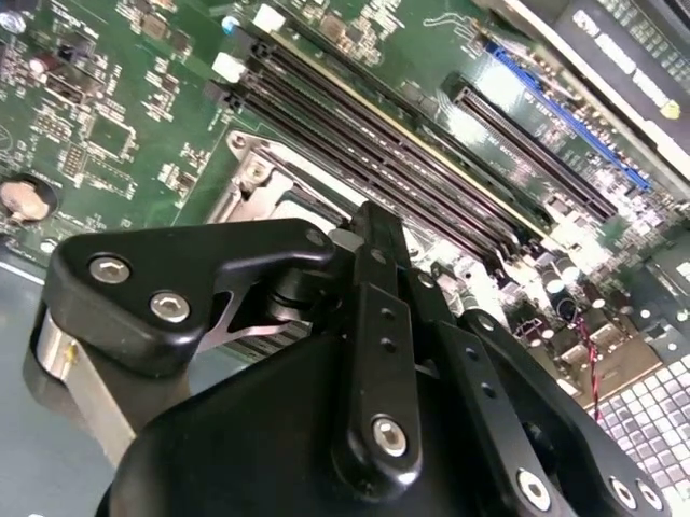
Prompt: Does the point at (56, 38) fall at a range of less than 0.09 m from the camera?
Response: no

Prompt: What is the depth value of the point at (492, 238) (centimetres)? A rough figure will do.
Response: 20 cm

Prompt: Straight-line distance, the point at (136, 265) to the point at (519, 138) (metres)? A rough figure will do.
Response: 0.14 m

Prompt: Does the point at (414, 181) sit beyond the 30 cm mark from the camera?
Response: no

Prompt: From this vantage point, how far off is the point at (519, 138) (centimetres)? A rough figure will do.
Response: 16 cm

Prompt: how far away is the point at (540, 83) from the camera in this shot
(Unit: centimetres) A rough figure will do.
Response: 14 cm

